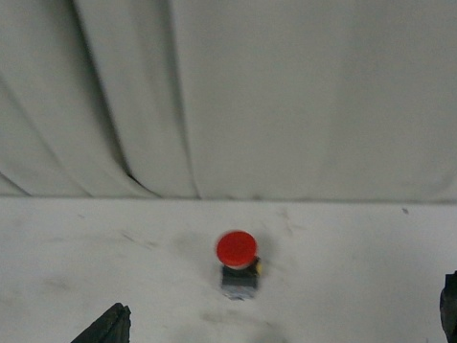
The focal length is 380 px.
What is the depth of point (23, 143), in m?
0.395
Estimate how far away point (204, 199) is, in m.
0.479
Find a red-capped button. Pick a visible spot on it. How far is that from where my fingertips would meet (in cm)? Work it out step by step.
Where the fingertips would meet: pixel (268, 304), depth ≈ 10.0 cm
Red-capped button: pixel (236, 247), depth ≈ 34.7 cm
Forward = object depth − fingertip depth = 34.7 − 10.0 = 24.7 cm
Right of the fingertips ≈ -1.0 cm
Down from the fingertips ≈ 0.3 cm
Distance = √(forward² + right² + down²) = √(24.7² + (-1.0)² + 0.3²) = 24.7 cm
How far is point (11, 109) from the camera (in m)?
0.356
